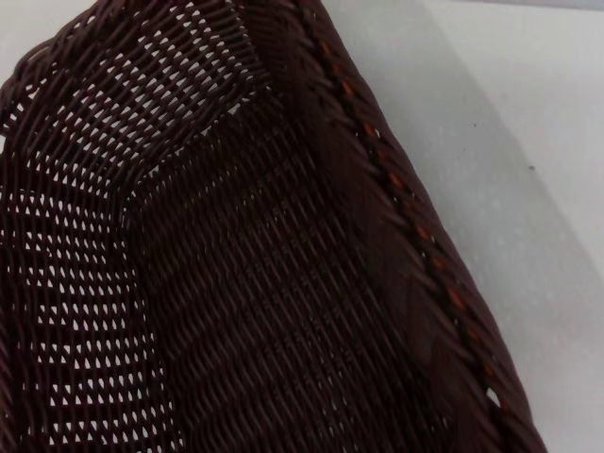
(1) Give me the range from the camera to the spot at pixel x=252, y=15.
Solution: 295 millimetres.
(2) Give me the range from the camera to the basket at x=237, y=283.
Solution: 316 millimetres.
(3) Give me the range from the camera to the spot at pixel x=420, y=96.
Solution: 299 millimetres.
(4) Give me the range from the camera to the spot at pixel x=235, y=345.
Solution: 305 millimetres.
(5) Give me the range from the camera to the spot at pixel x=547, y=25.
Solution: 277 millimetres.
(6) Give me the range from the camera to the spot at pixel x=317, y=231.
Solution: 301 millimetres.
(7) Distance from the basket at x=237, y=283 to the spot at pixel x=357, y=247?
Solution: 74 millimetres.
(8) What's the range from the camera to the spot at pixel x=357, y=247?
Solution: 286 millimetres.
